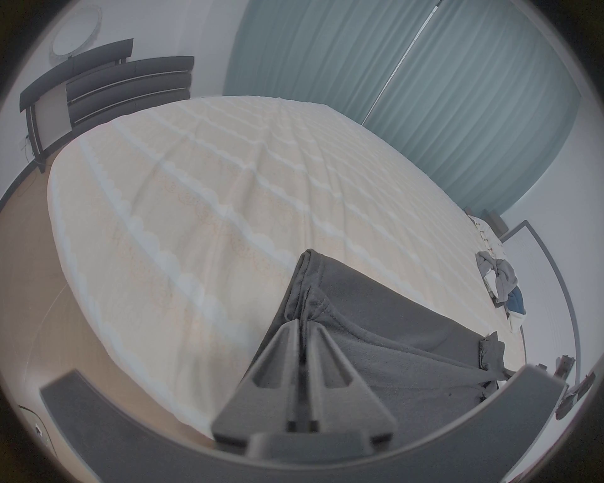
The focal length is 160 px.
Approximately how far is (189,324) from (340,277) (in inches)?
5.33

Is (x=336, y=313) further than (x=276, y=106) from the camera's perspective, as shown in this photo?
No

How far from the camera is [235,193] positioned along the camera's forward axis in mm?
176

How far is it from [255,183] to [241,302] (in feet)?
0.480

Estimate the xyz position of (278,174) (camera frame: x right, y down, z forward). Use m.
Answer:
(-0.032, -0.100, 0.229)

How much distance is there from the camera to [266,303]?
0.127 metres

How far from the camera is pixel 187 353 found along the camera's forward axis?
8.4 cm

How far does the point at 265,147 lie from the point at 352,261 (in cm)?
23.6

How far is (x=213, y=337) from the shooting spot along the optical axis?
0.097m

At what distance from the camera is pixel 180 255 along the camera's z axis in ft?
0.383

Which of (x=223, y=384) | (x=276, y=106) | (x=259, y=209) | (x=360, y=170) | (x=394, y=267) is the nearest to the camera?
(x=223, y=384)

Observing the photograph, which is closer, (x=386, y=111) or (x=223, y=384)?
(x=223, y=384)

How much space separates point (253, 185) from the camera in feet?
0.638

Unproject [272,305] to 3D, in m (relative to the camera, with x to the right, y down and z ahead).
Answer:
(-0.023, 0.052, 0.128)

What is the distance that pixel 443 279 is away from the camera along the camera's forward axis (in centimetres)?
25.3

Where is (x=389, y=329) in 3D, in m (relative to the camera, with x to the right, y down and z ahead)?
(0.096, 0.094, 0.150)

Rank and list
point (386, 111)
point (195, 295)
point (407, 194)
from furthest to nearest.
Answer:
1. point (386, 111)
2. point (407, 194)
3. point (195, 295)

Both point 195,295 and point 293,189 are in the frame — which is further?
point 293,189

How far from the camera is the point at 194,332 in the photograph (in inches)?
3.66

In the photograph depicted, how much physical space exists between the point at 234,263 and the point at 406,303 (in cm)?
19.8

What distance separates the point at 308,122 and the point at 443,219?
588 mm

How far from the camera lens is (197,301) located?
0.105 m

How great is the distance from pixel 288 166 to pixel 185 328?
0.817 feet
